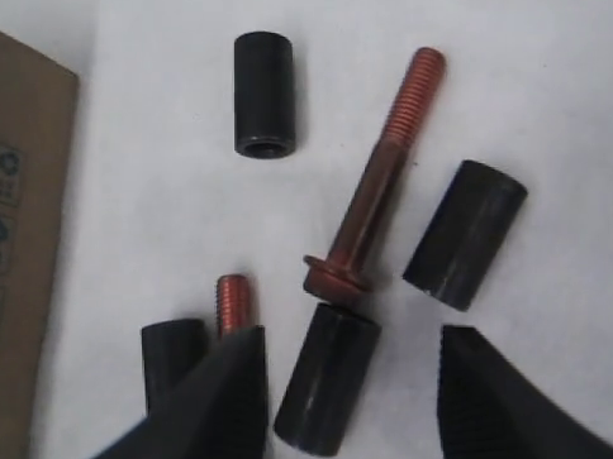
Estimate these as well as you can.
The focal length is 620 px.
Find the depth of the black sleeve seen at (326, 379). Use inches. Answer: Approximately 6.0 inches.
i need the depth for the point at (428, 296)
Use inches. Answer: About 6.2 inches.
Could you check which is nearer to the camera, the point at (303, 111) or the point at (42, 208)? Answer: The point at (303, 111), it seems.
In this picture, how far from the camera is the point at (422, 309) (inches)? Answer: The point at (422, 309) sits about 6.3 inches away.
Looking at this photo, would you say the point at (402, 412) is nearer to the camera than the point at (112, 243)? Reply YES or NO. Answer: YES
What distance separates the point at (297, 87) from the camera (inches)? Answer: Approximately 7.3 inches.
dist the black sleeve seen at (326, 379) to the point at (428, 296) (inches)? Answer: Close to 1.3 inches.
